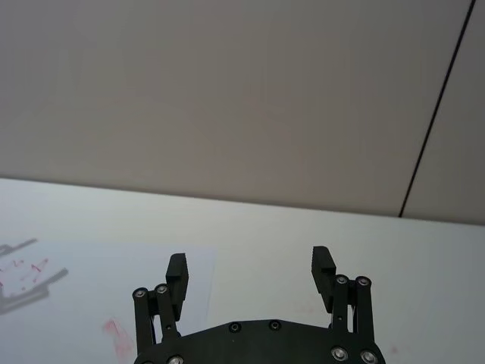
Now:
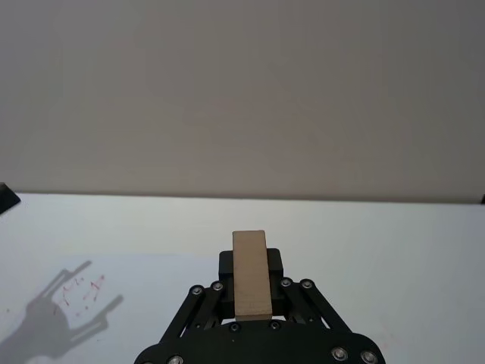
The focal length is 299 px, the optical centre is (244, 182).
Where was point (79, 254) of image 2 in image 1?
[24, 231]
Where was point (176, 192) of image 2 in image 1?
[133, 188]
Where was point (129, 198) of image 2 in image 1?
[85, 187]
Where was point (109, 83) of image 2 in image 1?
[85, 73]
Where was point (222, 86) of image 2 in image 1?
[191, 90]
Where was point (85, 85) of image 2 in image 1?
[60, 72]
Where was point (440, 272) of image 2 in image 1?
[363, 263]
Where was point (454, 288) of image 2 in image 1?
[372, 275]
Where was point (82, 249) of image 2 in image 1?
[28, 227]
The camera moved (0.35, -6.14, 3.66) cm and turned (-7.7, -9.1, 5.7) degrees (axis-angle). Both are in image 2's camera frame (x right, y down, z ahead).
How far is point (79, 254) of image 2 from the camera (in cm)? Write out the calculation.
Same point in image 1: (24, 231)
Lens distortion: small
Without the rotation = (24, 231) rotated by (7.7, 9.1, -5.7) degrees = (96, 205)
Disparity in y = 205 − 254 = -49 px
Pixels from centre = 205 − 182 = 23 px
Depth = (focal length × move down − pixels from centre × move ahead) / disparity = (299 × (-6.14) − 23 × 3.66) / (-49) = (-1835.86 − 84.18) / (-49) = -1920.04 / (-49) = 39.2 cm
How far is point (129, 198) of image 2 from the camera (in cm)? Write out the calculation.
Same point in image 1: (85, 187)
Lens distortion: small
Without the rotation = (85, 187) rotated by (7.7, 9.1, -5.7) degrees = (140, 160)
Disparity in y = 160 − 198 = -38 px
Pixels from centre = 160 − 182 = -22 px
Depth = (focal length × move down − pixels from centre × move ahead) / disparity = (299 × (-6.14) − (-22) × 3.66) / (-38) = (-1835.86 − (-80.52)) / (-38) = -1755.34 / (-38) = 46.2 cm
